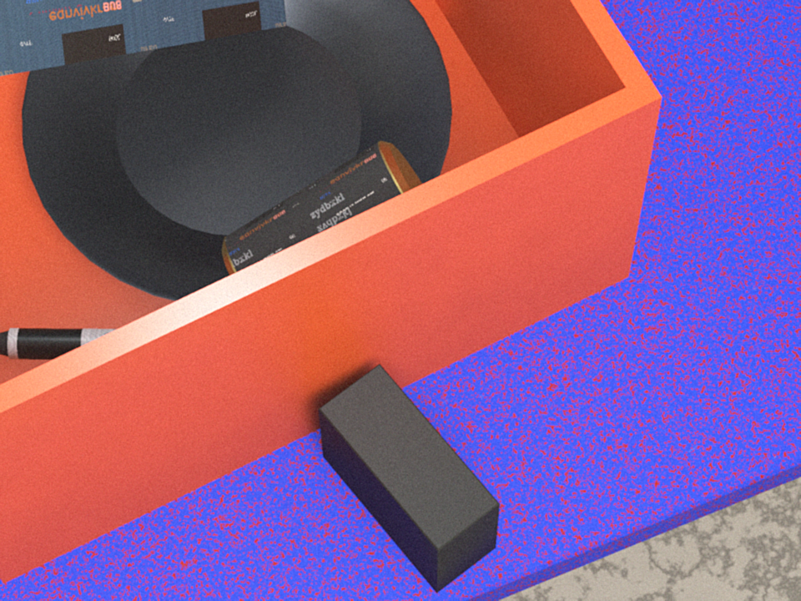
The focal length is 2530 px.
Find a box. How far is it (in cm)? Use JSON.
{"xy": [409, 477], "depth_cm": 135.1}
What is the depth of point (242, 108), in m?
1.519
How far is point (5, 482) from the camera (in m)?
1.288
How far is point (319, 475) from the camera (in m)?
1.432
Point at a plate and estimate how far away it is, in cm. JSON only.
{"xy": [226, 132], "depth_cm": 151.3}
